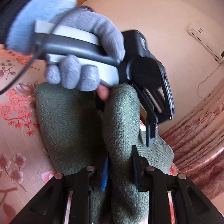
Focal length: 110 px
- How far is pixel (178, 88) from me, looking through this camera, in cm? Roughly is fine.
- 146 cm.
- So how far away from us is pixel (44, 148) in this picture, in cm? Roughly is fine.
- 12 cm.
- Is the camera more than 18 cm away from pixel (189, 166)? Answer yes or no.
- Yes.
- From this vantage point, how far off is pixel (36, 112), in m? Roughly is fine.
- 0.14 m.
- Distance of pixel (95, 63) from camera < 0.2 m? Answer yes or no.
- Yes.
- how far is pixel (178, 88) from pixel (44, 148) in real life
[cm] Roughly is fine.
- 182 cm.
